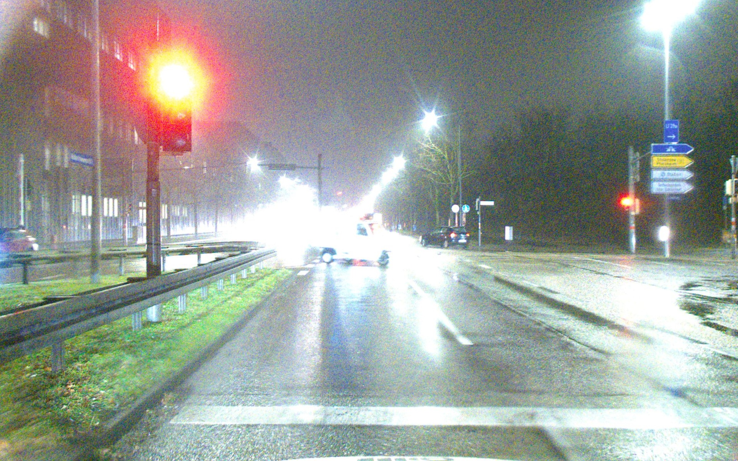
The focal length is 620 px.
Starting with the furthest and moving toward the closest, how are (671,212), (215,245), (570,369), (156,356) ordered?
(671,212) > (215,245) > (570,369) > (156,356)

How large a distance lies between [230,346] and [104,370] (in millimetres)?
2507

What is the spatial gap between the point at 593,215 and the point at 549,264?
31.8 metres

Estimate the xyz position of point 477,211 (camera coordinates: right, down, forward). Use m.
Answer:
(9.20, -1.59, 52.74)

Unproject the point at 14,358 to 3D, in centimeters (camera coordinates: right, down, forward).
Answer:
(-224, 77, 397)

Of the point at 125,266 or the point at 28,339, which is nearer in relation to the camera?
the point at 28,339

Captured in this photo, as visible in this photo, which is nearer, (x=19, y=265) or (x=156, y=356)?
(x=156, y=356)

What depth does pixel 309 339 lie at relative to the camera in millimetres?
8561

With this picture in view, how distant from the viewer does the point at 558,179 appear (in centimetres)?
6402

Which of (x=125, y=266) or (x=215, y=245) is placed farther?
(x=215, y=245)

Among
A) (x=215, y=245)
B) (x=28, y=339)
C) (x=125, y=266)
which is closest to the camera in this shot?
(x=28, y=339)

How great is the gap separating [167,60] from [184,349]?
390 cm

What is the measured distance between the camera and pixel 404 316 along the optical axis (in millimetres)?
10877

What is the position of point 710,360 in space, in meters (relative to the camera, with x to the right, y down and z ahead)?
(4.01, 1.45, 7.31)

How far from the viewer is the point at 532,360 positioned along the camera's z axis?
7346 millimetres

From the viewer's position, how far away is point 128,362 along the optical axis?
19.3 ft

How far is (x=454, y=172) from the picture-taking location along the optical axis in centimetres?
5967

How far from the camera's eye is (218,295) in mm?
11240

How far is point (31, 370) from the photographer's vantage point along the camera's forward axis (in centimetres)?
549

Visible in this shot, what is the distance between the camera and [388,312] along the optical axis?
11.2m

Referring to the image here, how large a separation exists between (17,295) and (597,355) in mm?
9751

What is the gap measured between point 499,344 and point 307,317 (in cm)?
356

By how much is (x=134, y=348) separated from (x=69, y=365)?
920 mm
